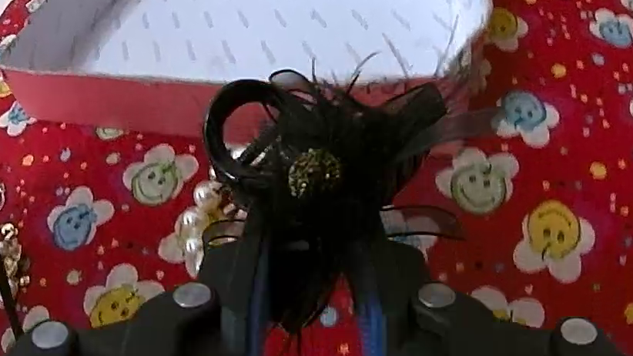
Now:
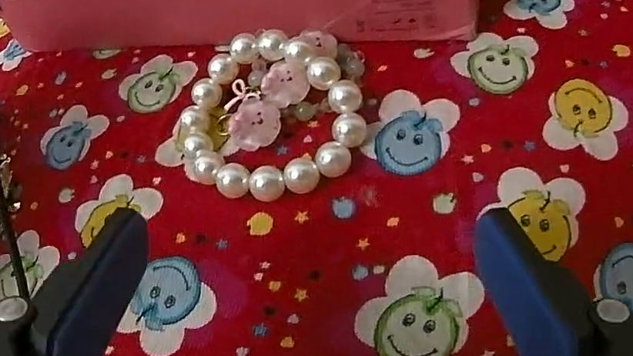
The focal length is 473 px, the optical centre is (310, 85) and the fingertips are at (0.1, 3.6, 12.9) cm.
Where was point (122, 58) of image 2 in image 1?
[126, 143]
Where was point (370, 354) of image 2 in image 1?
out of view
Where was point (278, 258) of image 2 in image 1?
out of view
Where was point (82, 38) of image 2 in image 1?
[85, 115]
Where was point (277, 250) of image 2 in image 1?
[268, 350]
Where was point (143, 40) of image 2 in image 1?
[146, 126]
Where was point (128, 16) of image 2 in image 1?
[132, 106]
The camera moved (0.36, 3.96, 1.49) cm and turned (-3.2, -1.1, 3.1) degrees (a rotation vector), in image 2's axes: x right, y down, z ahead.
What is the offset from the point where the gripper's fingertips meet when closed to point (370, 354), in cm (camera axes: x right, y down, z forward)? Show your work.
Same point in image 1: out of view, so can't triangulate
Depth ≈ 12.9 cm
Right of the camera ≈ 1.9 cm
Down from the camera ≈ 8.4 cm
Offset = (right, down, depth) − fingertips = (1.9, 8.4, 12.9) − (0.1, 3.6, 12.9) = (1.8, 4.8, 0.0) cm
Between the fingers? no
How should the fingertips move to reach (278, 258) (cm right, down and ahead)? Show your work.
Same point in image 1: out of view, so can't triangulate
Depth ≈ 15.8 cm
Right of the camera ≈ -1.1 cm
Down from the camera ≈ 6.1 cm
Offset = (right, down, depth) − fingertips = (-1.1, 6.1, 15.8) − (0.1, 3.6, 12.9) = (-1.2, 2.5, 2.9) cm
Between the fingers? no
